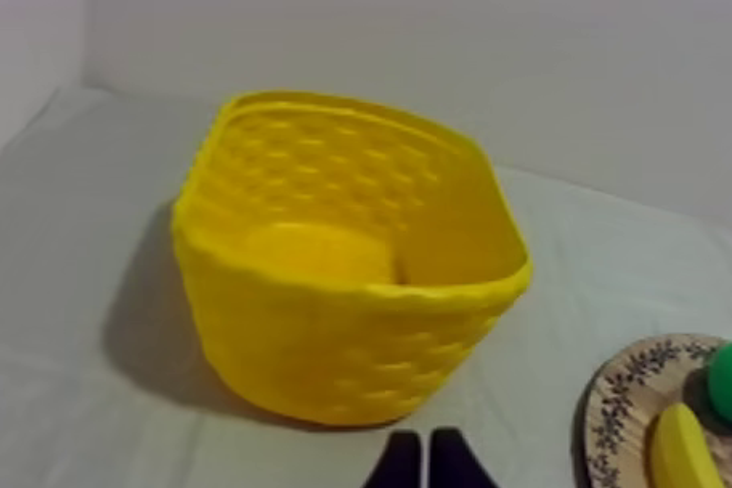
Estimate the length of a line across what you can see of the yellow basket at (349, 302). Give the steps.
Real size ≈ 17.3 cm
Edge pixels: (183, 192), (488, 327)
Size in pixels = √((488 - 183)² + (327 - 192)²) = 334 px
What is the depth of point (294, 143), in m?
0.458
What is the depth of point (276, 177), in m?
0.469
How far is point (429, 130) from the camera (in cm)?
46.3
